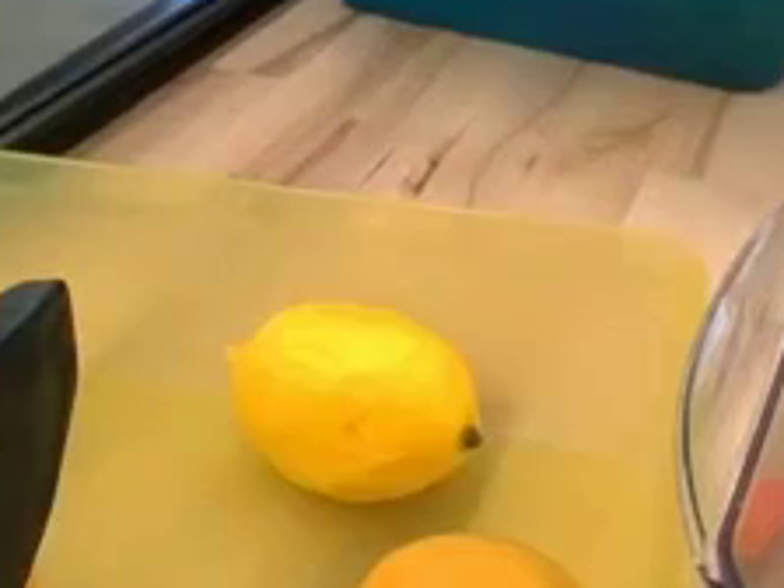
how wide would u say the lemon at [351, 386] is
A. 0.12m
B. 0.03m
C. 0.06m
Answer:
C.
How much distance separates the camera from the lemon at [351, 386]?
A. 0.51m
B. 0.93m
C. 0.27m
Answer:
C.
